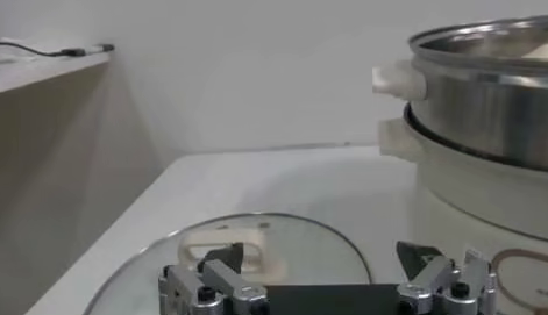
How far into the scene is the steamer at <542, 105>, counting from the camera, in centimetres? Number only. 22.6
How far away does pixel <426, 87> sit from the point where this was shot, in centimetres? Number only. 31.5
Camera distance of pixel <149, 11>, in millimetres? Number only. 674
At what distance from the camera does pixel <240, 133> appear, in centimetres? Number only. 73.7
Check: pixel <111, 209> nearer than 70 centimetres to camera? no
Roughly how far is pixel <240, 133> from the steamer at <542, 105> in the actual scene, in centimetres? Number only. 56.1
